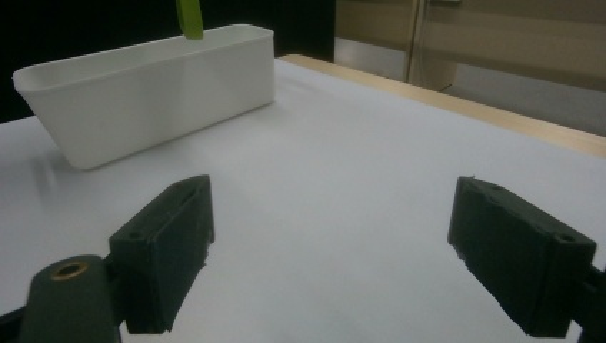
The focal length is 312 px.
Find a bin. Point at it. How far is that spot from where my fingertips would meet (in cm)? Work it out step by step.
Where the fingertips would meet: pixel (327, 189), depth: about 11.2 cm
Bin: pixel (150, 88), depth: about 33.4 cm
Ahead = object depth - fingertip depth = 33.4 - 11.2 = 22.2 cm
Right of the fingertips: about -17.3 cm
Down from the fingertips: about -9.5 cm
Distance = sqrt(ahead^2 + right^2 + down^2) = sqrt(22.2^2 + (-17.3)^2 + (-9.5)^2) = 29.7 cm
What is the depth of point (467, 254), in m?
0.092
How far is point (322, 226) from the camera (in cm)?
25.7
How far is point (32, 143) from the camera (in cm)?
39.5
